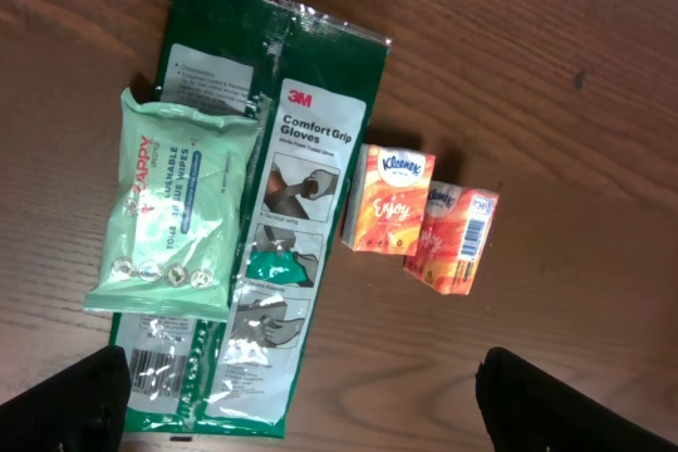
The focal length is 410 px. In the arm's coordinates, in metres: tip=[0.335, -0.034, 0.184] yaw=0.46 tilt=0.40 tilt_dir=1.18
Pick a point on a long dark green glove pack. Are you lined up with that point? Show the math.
Long dark green glove pack: pixel (265, 62)
Spot straight below the gripper: (219, 231)
Gap right in the image: about 0.032 m
Gap up in the image: about 0.101 m
Image right, in the arm's axes = (cos(yaw), sin(yaw)) = (cos(0.46), sin(0.46)) = (0.896, 0.444)
Image up, in the arm's axes = (-sin(yaw), cos(yaw)) = (-0.444, 0.896)
Move = gap right * image right + gap up * image up = 0.032 * (0.896, 0.444) + 0.101 * (-0.444, 0.896) = (-0.016, 0.105) m
New position = tip + move = (0.335, -0.034) + (-0.016, 0.105) = (0.319, 0.071) m
Length of the move = sqrt((-0.016)^2 + 0.105^2) = 0.106 m
Lined up (within 0.02 m)? 0.106 >= 0.02, so no
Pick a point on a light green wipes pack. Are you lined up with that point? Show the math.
Light green wipes pack: pixel (187, 148)
Spot straight below the gripper: (219, 231)
Gap right in the image: about -0.016 m
Gap up in the image: about 0.049 m
Image right, in the arm's axes = (cos(yaw), sin(yaw)) = (cos(0.46), sin(0.46)) = (0.896, 0.444)
Image up, in the arm's axes = (-sin(yaw), cos(yaw)) = (-0.444, 0.896)
Move = gap right * image right + gap up * image up = -0.016 * (0.896, 0.444) + 0.049 * (-0.444, 0.896) = (-0.036, 0.037) m
New position = tip + move = (0.335, -0.034) + (-0.036, 0.037) = (0.299, 0.003) m
Length of the move = sqrt((-0.036)^2 + 0.037^2) = 0.052 m
Lined up (within 0.02 m)? 0.052 >= 0.02, so no
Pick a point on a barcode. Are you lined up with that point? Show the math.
Barcode: pixel (156, 368)
Spot straight below the gripper: (219, 231)
Gap right in the image: about -0.042 m
Gap up in the image: about -0.095 m
Image right, in the arm's axes = (cos(yaw), sin(yaw)) = (cos(0.46), sin(0.46)) = (0.896, 0.444)
Image up, in the arm's axes = (-sin(yaw), cos(yaw)) = (-0.444, 0.896)
Move = gap right * image right + gap up * image up = -0.042 * (0.896, 0.444) + (-0.095) * (-0.444, 0.896) = (0.005, -0.104) m
New position = tip + move = (0.335, -0.034) + (0.005, -0.104) = (0.340, -0.138) m
Length of the move = sqrt(0.005^2 + (-0.104)^2) = 0.104 m
Lined up (within 0.02 m)? 0.104 >= 0.02, so no
